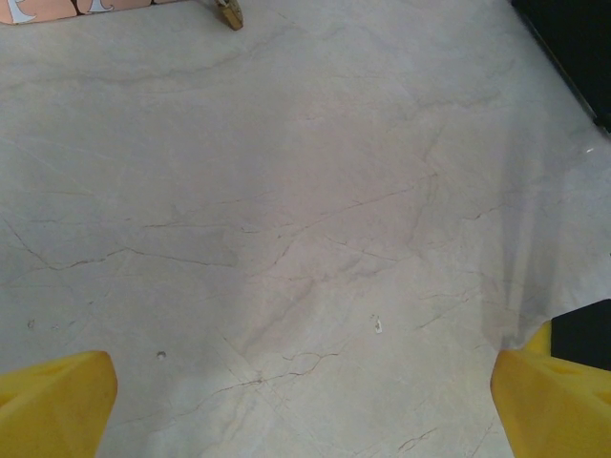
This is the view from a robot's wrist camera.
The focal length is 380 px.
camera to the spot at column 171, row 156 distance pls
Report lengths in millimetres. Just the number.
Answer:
237
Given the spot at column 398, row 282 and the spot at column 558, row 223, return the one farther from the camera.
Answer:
spot at column 558, row 223
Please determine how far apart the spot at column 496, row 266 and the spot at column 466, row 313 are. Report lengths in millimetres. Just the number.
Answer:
64
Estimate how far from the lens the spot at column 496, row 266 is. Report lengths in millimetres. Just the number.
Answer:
321
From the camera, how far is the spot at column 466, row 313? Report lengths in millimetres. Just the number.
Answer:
285
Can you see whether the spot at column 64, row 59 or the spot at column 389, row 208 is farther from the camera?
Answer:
spot at column 389, row 208
